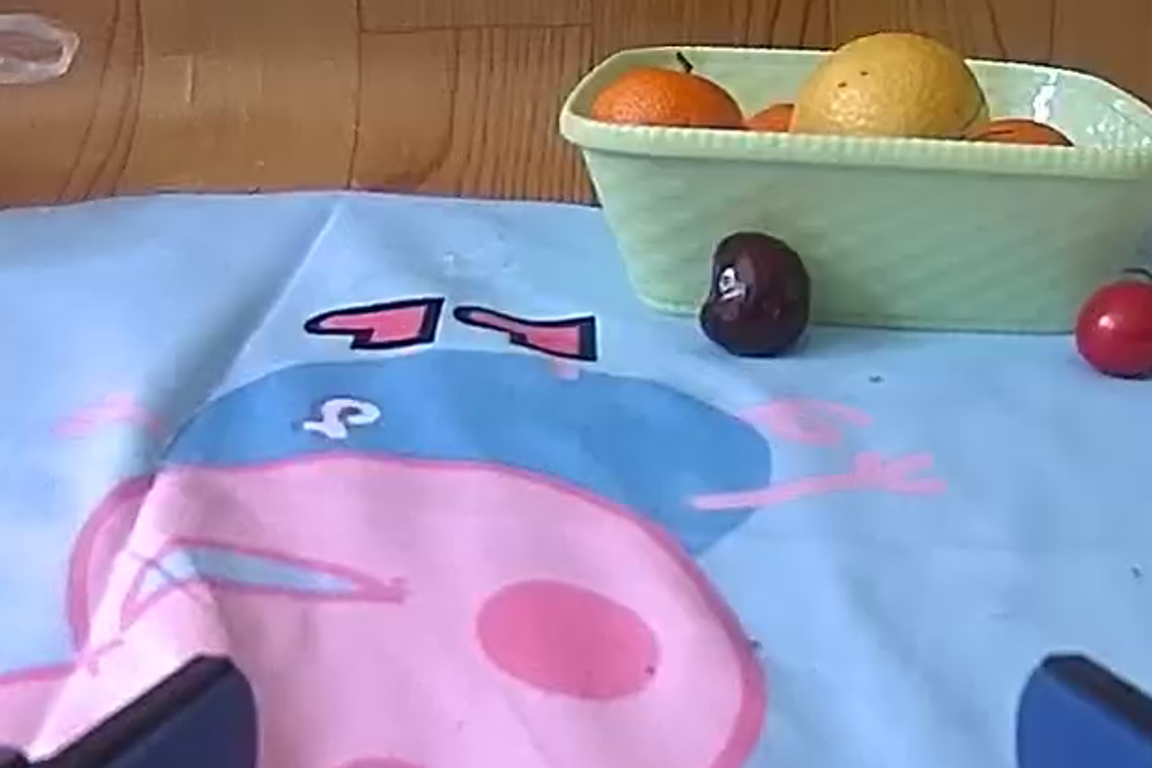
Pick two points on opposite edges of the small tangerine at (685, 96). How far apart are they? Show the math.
Real size ~ 3.6 cm
Opposite edges: (599, 93), (733, 99)
Apparent size = sqrt((733 - 599)**2 + (99 - 93)**2) = 134 px
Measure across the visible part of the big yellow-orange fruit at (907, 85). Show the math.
Real size ~ 5.3 cm
Opposite edges: (800, 83), (982, 87)
Apparent size = sqrt((982 - 800)**2 + (87 - 83)**2) = 182 px
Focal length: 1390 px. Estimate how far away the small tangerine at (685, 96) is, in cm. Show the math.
Depth = focal length * real size / apparent size = 1390 * 3.6 / 134 = 37.3 cm
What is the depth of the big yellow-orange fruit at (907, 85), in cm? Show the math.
Depth = focal length * real size / apparent size = 1390 * 5.3 / 182 = 40.5 cm
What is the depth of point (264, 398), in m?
0.32
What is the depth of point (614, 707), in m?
0.21
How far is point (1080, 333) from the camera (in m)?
0.34
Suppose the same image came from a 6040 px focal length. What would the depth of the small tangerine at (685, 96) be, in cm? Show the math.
Depth = focal length * real size / apparent size = 6040 * 3.6 / 134 = 162.3 cm
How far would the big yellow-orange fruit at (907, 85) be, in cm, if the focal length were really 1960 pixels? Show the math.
Depth = focal length * real size / apparent size = 1960 * 5.3 / 182 = 57.1 cm
